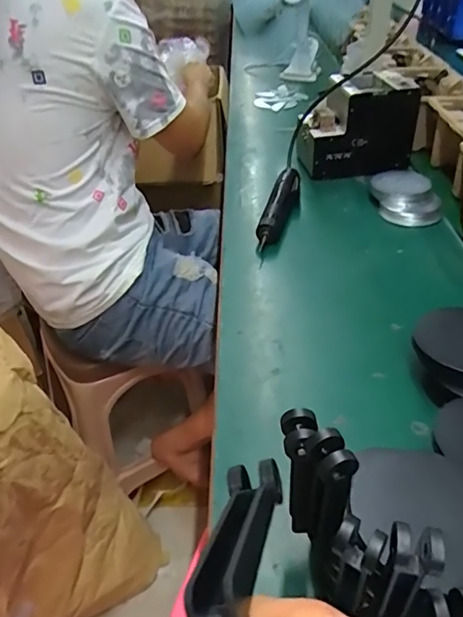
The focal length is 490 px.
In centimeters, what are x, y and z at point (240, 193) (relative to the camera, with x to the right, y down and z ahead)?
(1.7, -20.3, 87.8)

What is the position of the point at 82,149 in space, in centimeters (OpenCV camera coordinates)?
(-23.3, -24.8, 77.0)

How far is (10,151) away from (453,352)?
67.5cm

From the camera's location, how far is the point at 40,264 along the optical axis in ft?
2.630

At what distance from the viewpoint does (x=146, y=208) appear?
95.5cm

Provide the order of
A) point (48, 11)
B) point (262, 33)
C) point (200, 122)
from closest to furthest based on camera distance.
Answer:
point (48, 11), point (200, 122), point (262, 33)

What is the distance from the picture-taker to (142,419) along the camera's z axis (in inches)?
54.59

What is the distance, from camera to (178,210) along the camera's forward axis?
1.138m

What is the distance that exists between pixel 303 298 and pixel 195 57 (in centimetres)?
74.3

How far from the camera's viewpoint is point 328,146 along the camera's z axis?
33.77 inches

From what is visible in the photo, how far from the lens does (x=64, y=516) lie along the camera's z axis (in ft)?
2.690

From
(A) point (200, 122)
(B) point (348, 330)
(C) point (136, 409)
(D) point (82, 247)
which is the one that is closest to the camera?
(B) point (348, 330)

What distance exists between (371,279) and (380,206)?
0.201 m

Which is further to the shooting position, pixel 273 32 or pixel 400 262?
pixel 273 32

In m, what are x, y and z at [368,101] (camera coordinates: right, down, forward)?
(0.225, -0.340, 0.812)

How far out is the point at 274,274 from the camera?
661 millimetres

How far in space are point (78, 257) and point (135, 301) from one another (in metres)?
0.118

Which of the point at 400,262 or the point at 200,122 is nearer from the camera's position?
the point at 400,262

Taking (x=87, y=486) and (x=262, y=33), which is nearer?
(x=87, y=486)

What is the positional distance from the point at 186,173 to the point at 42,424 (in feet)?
2.071

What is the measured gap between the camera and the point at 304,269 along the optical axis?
2.178ft

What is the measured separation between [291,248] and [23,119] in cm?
44.4

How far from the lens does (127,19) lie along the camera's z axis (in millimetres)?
727
